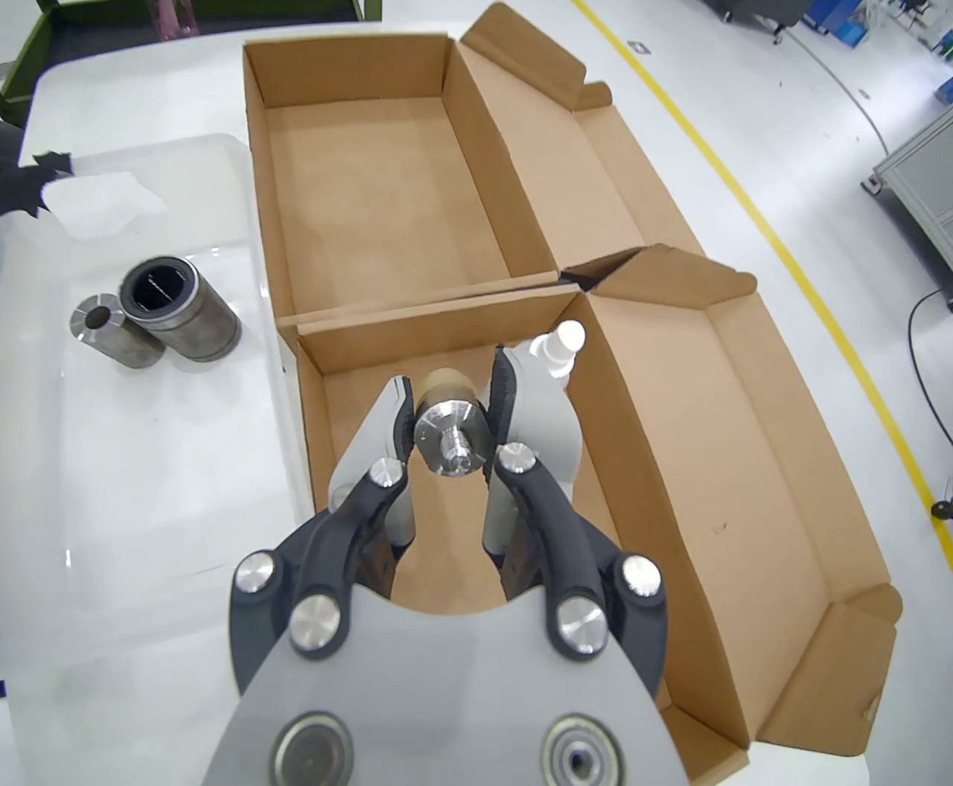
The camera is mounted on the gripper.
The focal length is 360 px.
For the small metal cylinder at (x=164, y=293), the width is 1.8 inches.
